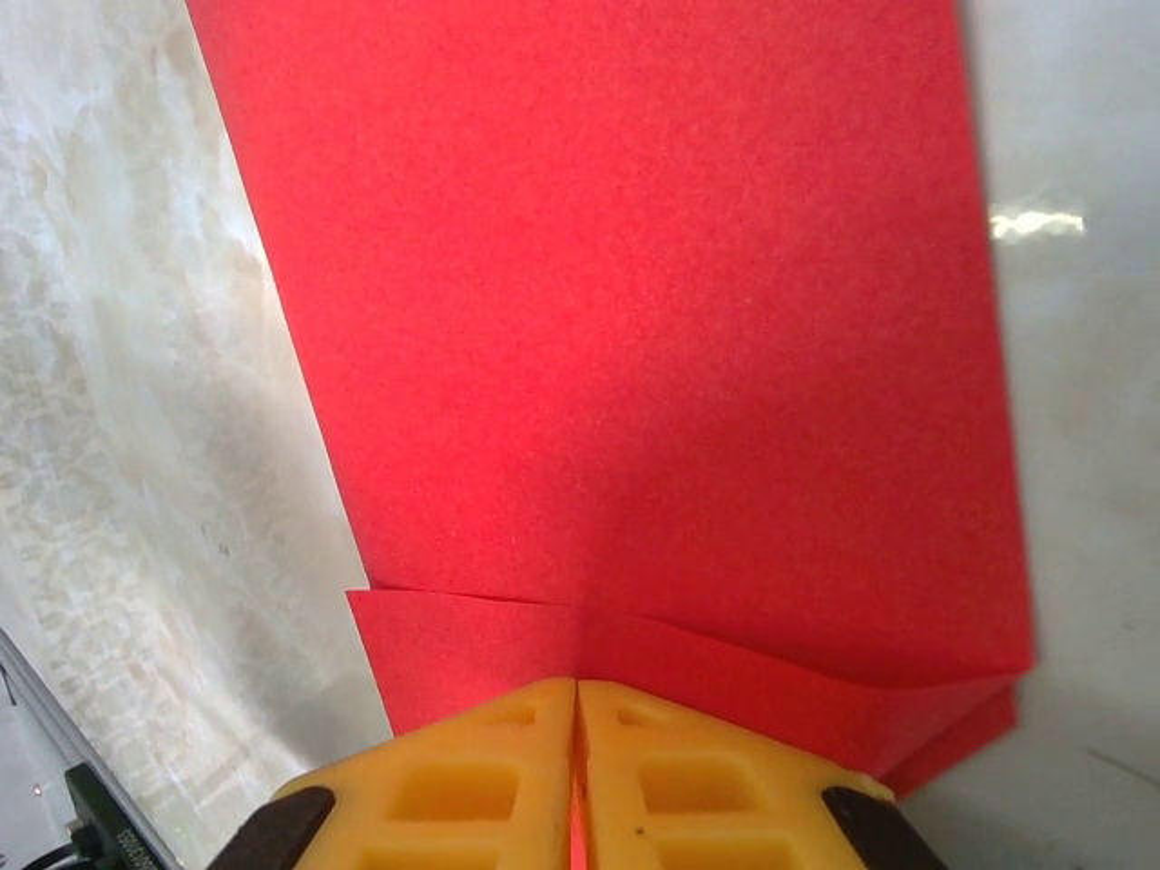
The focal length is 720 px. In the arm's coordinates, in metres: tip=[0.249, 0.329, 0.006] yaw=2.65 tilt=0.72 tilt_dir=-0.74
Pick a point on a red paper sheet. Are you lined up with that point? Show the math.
Red paper sheet: at (635, 276)
Where the gripper would land, going straight down: (586, 711)
Offset right in the picture ≈ 0.008 m
Offset up in the picture ≈ 0.055 m
Picture right, in the arm's axes = (cos(yaw), sin(yaw)) = (cos(2.65), sin(2.65)) = (-0.882, 0.472)
Picture up, in the arm's axes = (-sin(yaw), cos(yaw)) = (-0.472, -0.882)
Move = offset right · picture right + offset up · picture up = 0.008 · (-0.882, 0.472) + 0.055 · (-0.472, -0.882) = (-0.033, -0.045) m
Target = tip + move = (0.249, 0.329) + (-0.033, -0.045) = (0.216, 0.284) m
Length of the move = √((-0.033)² + (-0.045)²) = 0.056 m
Lined up (within 0.02 m)? 0.056 ≥ 0.02, so no
